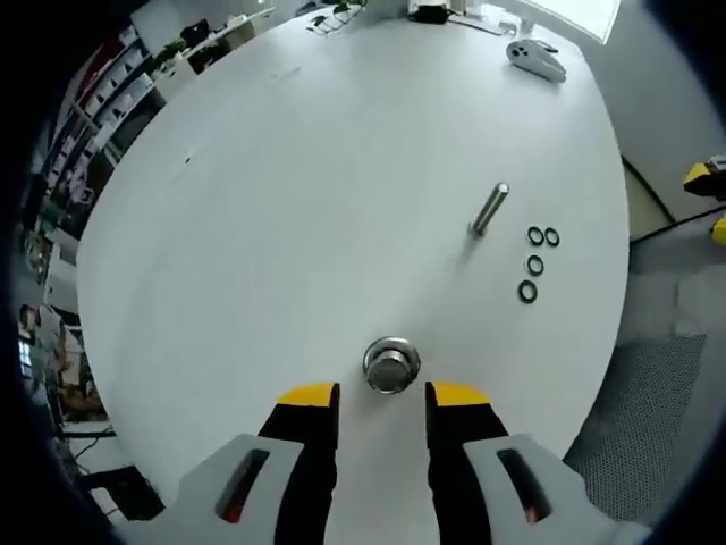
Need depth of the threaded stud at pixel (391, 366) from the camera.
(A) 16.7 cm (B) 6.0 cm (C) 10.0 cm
(C)
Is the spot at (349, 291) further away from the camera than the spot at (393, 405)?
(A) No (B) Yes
(B)
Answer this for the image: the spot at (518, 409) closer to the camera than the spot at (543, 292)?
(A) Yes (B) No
(A)
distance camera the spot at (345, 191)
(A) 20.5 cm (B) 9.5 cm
(A)
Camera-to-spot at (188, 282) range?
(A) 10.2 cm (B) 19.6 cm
(B)
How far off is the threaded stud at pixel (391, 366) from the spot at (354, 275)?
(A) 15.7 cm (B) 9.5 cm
(B)
